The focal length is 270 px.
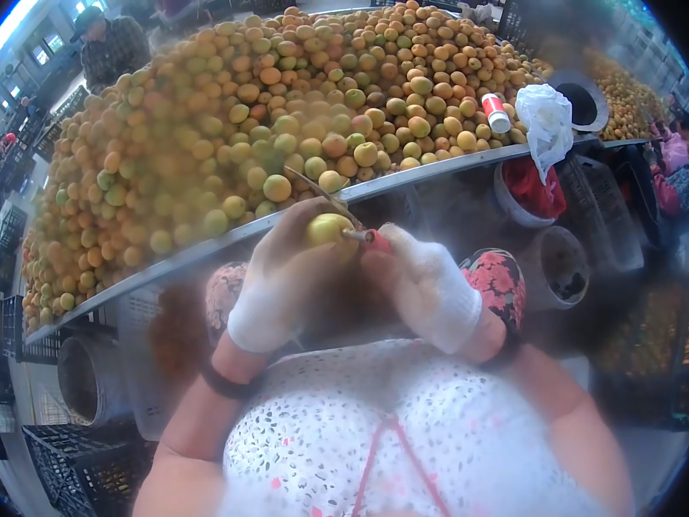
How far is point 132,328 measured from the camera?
0.635 metres

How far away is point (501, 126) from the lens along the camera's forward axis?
0.495 meters

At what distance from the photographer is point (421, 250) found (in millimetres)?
202

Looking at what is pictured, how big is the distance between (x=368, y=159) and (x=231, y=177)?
0.921 ft

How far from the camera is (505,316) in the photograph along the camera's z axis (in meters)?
0.363

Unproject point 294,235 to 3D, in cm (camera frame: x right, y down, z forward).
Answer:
(-4.2, -1.9, 22.2)

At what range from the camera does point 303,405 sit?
7.93 inches

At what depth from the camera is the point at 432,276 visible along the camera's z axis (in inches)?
7.67

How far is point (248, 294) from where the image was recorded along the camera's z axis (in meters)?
0.203

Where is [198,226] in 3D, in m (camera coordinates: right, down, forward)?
(-0.295, -0.067, 0.476)

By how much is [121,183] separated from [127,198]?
0.142 feet

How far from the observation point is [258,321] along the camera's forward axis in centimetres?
20.6

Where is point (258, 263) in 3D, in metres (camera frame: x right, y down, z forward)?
(-0.071, 0.004, 0.211)

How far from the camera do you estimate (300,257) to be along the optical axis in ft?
0.660
